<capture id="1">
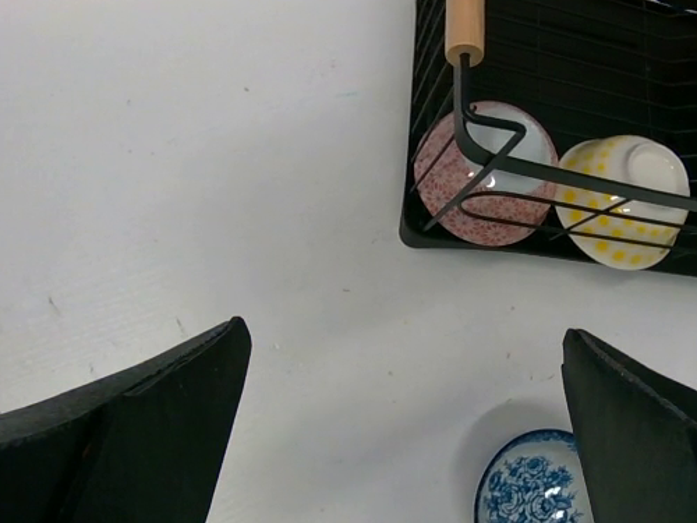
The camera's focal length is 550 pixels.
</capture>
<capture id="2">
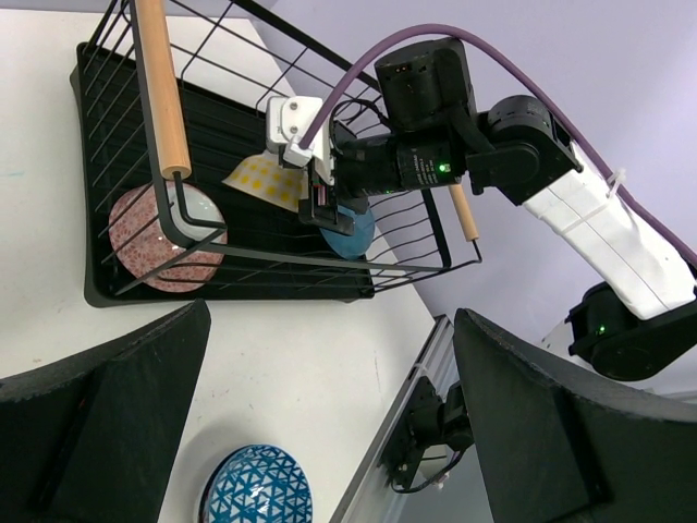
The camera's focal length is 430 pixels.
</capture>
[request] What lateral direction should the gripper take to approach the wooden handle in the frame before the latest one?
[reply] Right
